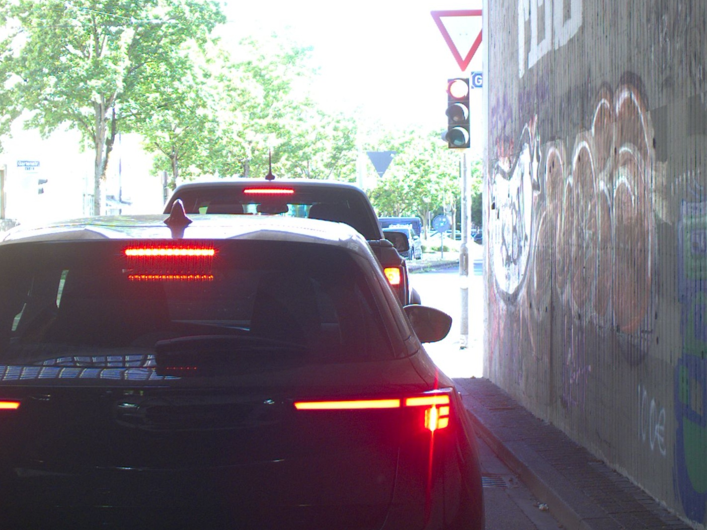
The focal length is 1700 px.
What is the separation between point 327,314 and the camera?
462cm

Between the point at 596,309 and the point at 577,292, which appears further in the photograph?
the point at 577,292

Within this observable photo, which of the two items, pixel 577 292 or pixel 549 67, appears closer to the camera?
pixel 577 292

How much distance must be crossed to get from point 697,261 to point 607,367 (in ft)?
8.01

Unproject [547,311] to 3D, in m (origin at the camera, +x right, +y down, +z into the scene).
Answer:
(1.46, 0.35, 12.79)

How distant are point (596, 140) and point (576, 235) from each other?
979mm

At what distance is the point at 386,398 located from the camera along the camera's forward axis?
14.6ft

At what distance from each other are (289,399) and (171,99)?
57.2m

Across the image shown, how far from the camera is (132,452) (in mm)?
4244

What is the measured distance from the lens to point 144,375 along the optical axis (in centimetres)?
437

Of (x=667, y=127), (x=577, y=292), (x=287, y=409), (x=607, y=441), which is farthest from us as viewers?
(x=577, y=292)

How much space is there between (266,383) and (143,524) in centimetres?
48

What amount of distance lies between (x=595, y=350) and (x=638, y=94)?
6.44ft

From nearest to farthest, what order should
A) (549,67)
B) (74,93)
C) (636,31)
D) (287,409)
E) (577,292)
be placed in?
(287,409)
(636,31)
(577,292)
(549,67)
(74,93)

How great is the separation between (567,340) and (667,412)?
3.21 metres

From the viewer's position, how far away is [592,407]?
35.8ft

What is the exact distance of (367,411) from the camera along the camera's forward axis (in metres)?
4.34

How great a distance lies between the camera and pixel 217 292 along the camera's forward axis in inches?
187

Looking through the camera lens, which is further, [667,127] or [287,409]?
[667,127]

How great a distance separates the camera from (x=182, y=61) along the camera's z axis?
57.0 m

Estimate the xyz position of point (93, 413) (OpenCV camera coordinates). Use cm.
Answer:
(-66, 37, 430)

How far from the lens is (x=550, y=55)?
12.7 metres

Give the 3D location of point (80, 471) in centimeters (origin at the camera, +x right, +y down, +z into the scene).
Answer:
(-69, 52, 430)
